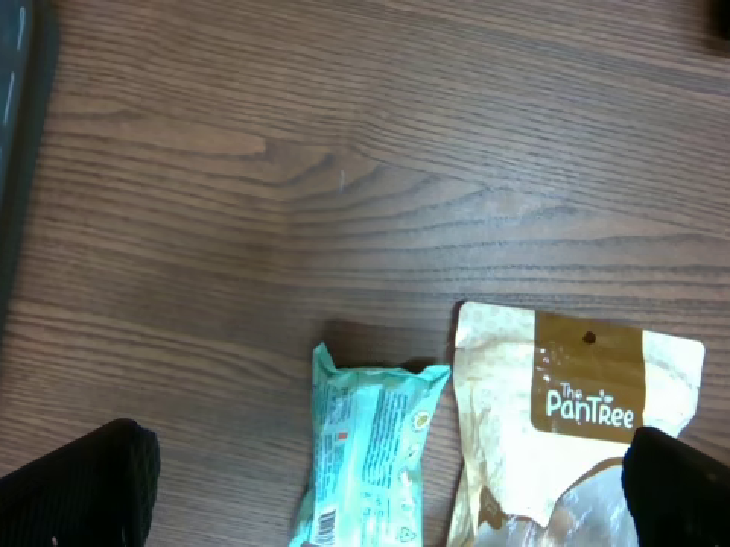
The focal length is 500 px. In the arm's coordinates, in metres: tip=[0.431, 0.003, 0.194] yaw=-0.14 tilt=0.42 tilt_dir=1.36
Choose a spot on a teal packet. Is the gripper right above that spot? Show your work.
Teal packet: pixel (373, 403)
Going straight down, the gripper lands at: (373, 318)
Error right in the image ~ 0.000 m
Error up in the image ~ -0.042 m
Image right, in the arm's axes = (cos(yaw), sin(yaw)) = (cos(-0.14), sin(-0.14)) = (0.990, -0.140)
Image up, in the arm's axes = (-sin(yaw), cos(yaw)) = (0.140, 0.990)
Move = error right * image right + error up * image up = 0.000 * (0.990, -0.140) + (-0.042) * (0.140, 0.990) = (-0.006, -0.042) m
Goal = tip + move = (0.431, 0.003) + (-0.006, -0.042) = (0.425, -0.039) m
Length of the move = sqrt((-0.006)**2 + (-0.042)**2) = 0.042 m
Lined up (within 0.02 m)? 0.042 >= 0.02, so no
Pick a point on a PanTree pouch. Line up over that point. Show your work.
PanTree pouch: pixel (564, 380)
Going straight down, the gripper lands at: (373, 318)
Error right in the image ~ 0.106 m
Error up in the image ~ -0.030 m
Image right, in the arm's axes = (cos(yaw), sin(yaw)) = (cos(-0.14), sin(-0.14)) = (0.990, -0.140)
Image up, in the arm's axes = (-sin(yaw), cos(yaw)) = (0.140, 0.990)
Move = error right * image right + error up * image up = 0.106 * (0.990, -0.140) + (-0.030) * (0.140, 0.990) = (0.101, -0.045) m
Goal = tip + move = (0.431, 0.003) + (0.101, -0.045) = (0.532, -0.042) m
Length of the move = sqrt(0.101**2 + (-0.045)**2) = 0.111 m
Lined up to begin with (within 0.02 m)? 0.111 >= 0.02, so no
